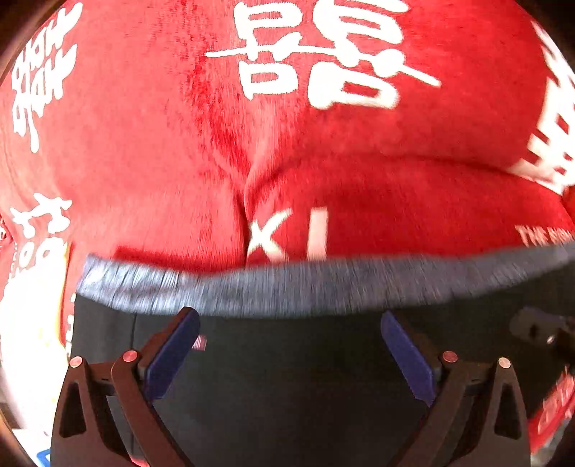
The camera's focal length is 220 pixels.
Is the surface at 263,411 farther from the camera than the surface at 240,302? No
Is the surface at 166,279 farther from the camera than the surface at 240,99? Yes
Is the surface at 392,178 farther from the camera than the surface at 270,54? Yes
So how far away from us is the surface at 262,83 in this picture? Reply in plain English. About 12.2 centimetres from the camera.
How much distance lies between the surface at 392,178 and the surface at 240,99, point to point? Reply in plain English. About 15.1 centimetres apart.
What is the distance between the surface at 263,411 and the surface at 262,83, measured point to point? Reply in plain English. Estimated: 21.4 centimetres.
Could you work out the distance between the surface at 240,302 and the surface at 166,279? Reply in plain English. 7.0 centimetres or so.
